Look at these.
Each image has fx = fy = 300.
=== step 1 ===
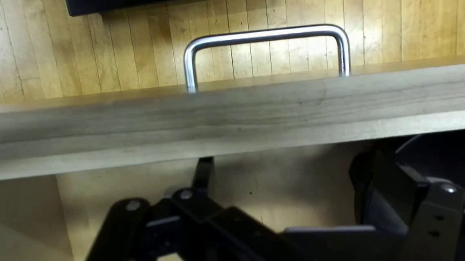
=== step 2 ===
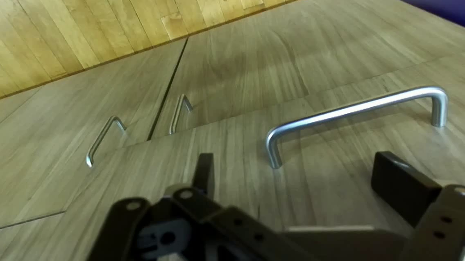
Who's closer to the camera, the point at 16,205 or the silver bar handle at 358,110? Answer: silver bar handle at 358,110
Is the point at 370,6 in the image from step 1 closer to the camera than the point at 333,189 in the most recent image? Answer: nope
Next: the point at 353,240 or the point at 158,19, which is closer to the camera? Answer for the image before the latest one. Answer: point at 353,240
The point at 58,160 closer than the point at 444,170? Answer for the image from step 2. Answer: nope
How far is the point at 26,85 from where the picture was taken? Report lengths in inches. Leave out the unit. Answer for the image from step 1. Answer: 35.7
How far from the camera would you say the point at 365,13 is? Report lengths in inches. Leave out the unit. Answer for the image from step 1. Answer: 34.7
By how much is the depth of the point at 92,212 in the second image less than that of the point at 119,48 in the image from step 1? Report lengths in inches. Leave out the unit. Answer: 23.7
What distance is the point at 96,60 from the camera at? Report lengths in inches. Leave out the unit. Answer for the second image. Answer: 35.7
